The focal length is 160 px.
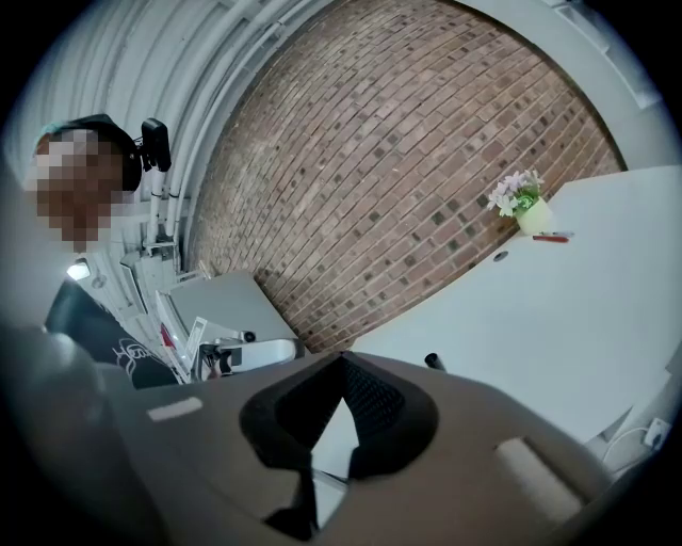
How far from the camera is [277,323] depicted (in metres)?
0.86

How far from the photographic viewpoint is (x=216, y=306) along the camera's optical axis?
0.67 metres

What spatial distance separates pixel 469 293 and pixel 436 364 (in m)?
0.39

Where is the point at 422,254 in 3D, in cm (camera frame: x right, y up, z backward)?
(31.2, 6.9, -57.6)

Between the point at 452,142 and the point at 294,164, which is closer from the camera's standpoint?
the point at 452,142

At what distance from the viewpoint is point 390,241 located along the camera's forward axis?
0.61 m

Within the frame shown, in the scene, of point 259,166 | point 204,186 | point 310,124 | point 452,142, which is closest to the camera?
point 452,142

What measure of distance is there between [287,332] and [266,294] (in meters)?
0.30

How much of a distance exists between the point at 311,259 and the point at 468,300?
662 mm

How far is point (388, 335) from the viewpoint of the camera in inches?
23.48

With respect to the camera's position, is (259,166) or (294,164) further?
(259,166)

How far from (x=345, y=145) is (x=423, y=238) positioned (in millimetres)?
492

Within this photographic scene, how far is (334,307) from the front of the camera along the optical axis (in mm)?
815

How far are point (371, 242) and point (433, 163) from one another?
1.257 ft

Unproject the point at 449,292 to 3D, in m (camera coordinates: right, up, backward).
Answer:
(0.381, -0.072, -0.505)

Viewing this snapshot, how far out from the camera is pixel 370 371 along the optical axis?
0.08 meters

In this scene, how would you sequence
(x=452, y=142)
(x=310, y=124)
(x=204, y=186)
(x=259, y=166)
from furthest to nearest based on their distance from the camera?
(x=204, y=186)
(x=259, y=166)
(x=310, y=124)
(x=452, y=142)

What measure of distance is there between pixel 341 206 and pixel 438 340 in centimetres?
59.6

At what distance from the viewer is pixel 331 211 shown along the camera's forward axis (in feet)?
2.22

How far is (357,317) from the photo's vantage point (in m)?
0.77

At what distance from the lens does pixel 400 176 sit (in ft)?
1.74

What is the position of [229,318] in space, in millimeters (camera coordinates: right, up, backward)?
(-545, -225, -683)

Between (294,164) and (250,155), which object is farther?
(250,155)
